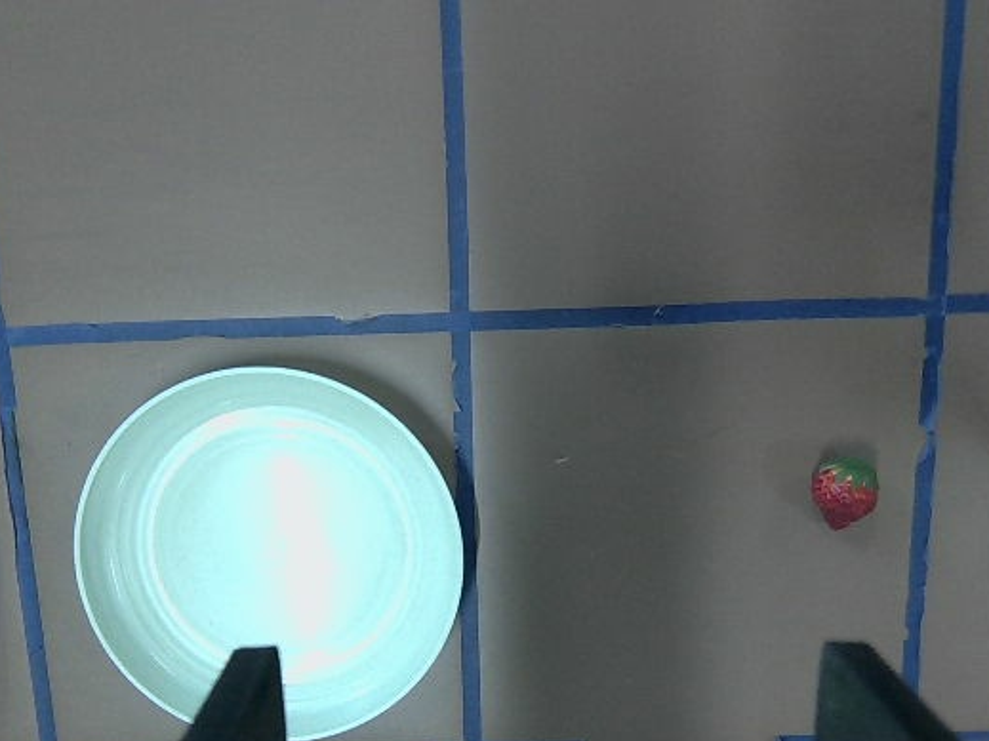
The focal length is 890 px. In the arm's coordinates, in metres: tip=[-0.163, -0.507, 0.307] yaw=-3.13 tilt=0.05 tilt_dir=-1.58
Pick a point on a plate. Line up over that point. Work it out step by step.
Plate: pixel (263, 505)
Going straight down, the gripper lands at: (519, 435)
Error right in the picture ≈ -0.133 m
Error up in the picture ≈ -0.034 m
Picture right, in the arm's axes = (cos(yaw), sin(yaw)) = (cos(-3.13), sin(-3.13)) = (-1.000, -0.012)
Picture up, in the arm's axes = (-sin(yaw), cos(yaw)) = (0.012, -1.000)
Move = error right * picture right + error up * picture up = -0.133 * (-1.000, -0.012) + (-0.034) * (0.012, -1.000) = (0.133, 0.036) m
Goal = tip + move = (-0.163, -0.507) + (0.133, 0.036) = (-0.030, -0.471) m
Length of the move = sqrt(0.133^2 + 0.036^2) = 0.138 m
Lined up before moving (within 0.02 m)? 0.138 >= 0.02, so no
